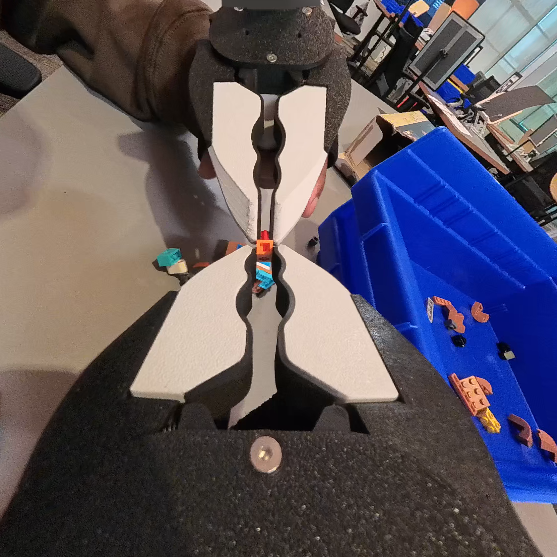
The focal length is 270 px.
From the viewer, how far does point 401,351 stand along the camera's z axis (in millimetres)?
79

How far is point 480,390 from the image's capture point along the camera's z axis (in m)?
0.242

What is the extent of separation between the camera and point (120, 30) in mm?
211

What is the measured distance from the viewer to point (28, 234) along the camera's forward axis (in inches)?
6.34

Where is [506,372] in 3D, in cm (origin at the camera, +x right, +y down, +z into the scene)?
(25.8, 10.4, 32.7)

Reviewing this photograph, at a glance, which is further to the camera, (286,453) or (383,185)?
(383,185)

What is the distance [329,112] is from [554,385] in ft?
1.215

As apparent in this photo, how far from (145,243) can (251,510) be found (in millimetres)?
195

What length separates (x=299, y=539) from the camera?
0.140 ft

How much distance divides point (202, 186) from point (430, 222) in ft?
0.732

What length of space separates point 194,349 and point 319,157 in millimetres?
115

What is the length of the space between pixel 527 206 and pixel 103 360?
14.547 feet

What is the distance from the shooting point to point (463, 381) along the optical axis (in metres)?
0.242

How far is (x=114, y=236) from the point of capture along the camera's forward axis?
0.190 m

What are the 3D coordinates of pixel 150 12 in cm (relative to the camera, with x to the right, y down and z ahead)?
(-10.8, -22.4, 21.0)

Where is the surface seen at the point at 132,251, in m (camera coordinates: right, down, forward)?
(-0.108, -0.021, 0.192)

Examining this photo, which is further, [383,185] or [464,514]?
[383,185]

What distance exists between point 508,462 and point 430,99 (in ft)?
8.966

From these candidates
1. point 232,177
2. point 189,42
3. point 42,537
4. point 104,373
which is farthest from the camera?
point 189,42

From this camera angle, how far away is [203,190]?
259 millimetres

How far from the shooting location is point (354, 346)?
0.079 m

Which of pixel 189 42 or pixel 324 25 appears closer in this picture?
pixel 324 25

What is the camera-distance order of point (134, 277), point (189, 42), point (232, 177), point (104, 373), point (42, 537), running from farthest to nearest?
point (189, 42) → point (134, 277) → point (232, 177) → point (104, 373) → point (42, 537)
